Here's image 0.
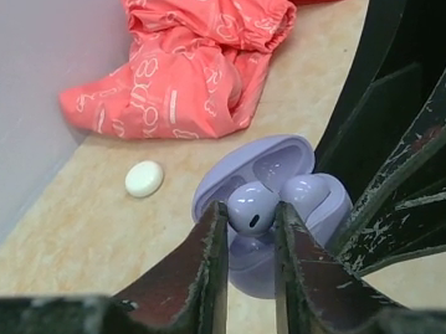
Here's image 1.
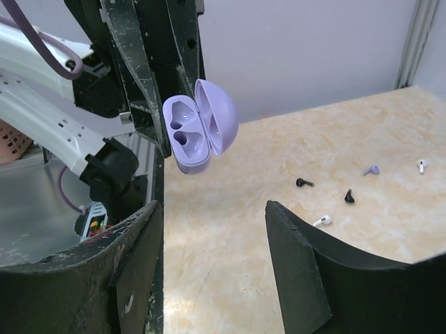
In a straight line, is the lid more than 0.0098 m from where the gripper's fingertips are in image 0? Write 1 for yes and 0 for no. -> 1
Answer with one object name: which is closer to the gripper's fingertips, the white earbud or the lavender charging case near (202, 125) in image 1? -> the lavender charging case
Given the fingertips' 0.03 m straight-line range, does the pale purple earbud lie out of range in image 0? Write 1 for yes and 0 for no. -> 0
